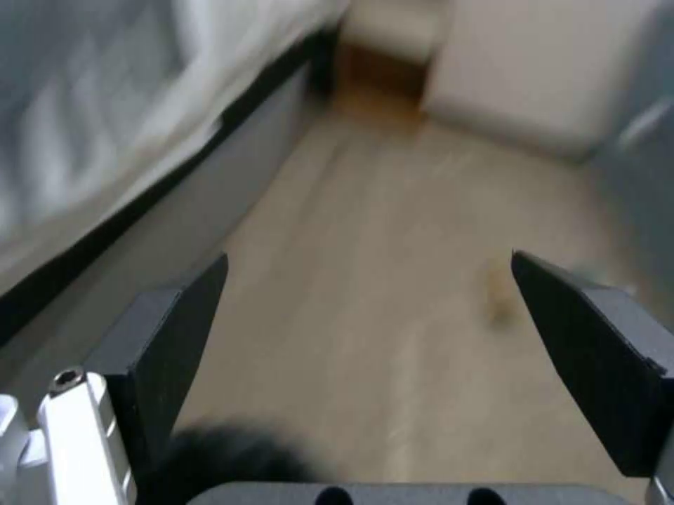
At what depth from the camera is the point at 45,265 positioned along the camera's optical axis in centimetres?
41.1

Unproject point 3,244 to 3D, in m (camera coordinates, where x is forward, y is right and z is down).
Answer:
(0.315, -0.311, -0.007)

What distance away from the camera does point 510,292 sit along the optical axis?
2.844ft

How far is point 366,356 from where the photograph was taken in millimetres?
718

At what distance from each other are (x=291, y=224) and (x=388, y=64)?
0.93 meters

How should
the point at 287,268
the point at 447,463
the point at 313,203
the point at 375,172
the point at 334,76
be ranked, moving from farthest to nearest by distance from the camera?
the point at 334,76 → the point at 375,172 → the point at 313,203 → the point at 287,268 → the point at 447,463

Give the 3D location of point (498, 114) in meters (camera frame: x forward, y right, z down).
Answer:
(1.707, 0.791, -0.527)

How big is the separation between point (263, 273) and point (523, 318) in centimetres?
66.1

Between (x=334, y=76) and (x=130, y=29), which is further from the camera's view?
(x=334, y=76)

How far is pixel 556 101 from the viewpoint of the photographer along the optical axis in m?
1.62

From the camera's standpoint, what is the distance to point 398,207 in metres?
1.13

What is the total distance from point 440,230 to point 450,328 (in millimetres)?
338

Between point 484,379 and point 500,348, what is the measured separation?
10.1cm

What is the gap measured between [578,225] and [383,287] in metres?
0.88

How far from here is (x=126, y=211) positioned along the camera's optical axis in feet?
1.76

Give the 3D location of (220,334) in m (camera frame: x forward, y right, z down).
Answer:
(0.696, -0.242, 0.121)

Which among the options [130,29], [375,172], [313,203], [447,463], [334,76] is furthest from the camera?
[334,76]

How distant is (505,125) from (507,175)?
0.37m

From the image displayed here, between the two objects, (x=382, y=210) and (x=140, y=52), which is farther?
(x=382, y=210)

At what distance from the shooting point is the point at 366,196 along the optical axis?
44.78 inches

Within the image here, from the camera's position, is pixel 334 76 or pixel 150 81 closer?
pixel 150 81

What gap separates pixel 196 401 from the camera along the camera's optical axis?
59.8 cm

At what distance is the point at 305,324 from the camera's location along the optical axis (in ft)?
2.45
